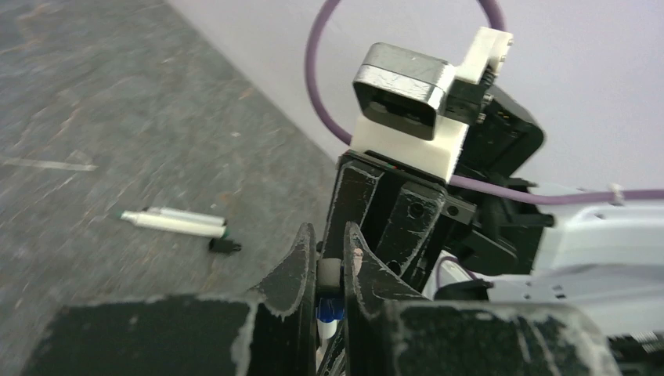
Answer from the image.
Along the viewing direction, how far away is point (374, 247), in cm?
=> 18.2 cm
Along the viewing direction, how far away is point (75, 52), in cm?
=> 38.4 cm
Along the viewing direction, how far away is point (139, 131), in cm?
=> 38.0 cm
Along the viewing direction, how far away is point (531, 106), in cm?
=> 53.0 cm
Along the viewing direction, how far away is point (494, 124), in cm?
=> 22.2 cm
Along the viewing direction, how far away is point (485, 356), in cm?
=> 3.1 cm
